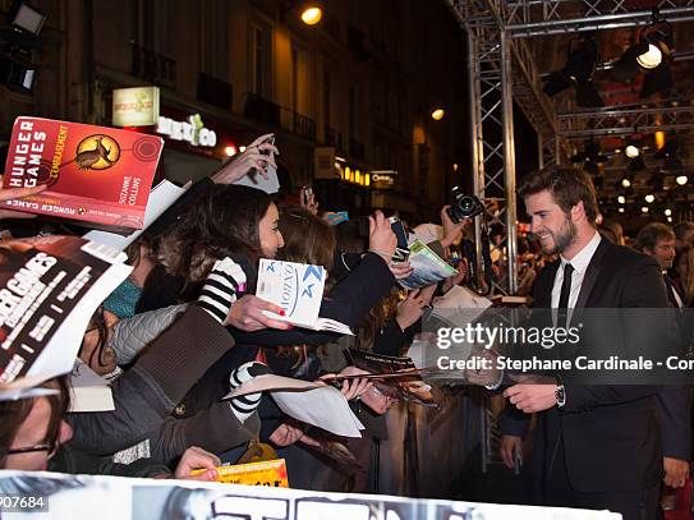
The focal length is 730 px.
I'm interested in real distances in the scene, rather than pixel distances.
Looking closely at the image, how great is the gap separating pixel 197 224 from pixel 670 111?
13713mm

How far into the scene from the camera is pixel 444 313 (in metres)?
3.91

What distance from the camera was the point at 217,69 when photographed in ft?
54.8

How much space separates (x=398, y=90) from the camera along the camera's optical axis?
97.2 feet

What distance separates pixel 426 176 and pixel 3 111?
23.3m

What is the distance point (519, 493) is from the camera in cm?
504

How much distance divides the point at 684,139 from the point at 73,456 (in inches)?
777

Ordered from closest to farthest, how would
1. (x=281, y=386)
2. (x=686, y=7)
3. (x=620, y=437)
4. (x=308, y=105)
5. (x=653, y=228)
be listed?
(x=281, y=386), (x=620, y=437), (x=653, y=228), (x=686, y=7), (x=308, y=105)

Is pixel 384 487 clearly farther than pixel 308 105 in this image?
No

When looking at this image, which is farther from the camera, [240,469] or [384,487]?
[384,487]

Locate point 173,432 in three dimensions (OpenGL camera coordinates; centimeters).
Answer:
(-45, -44, -189)

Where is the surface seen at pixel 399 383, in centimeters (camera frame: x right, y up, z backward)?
(17, -40, -239)

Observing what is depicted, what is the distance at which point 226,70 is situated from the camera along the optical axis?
16.8 metres

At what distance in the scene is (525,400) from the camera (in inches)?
103

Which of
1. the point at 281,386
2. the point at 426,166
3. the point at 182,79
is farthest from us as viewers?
the point at 426,166

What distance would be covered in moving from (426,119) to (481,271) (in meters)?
27.0

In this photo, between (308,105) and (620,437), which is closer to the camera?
(620,437)

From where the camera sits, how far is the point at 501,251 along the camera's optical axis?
8.70 meters

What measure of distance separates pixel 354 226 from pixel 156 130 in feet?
32.4

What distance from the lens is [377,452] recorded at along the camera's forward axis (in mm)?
3517

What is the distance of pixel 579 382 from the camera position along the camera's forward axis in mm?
2671

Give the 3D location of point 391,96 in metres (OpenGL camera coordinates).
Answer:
(1.77, 6.47, -28.99)

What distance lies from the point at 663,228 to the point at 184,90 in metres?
11.2
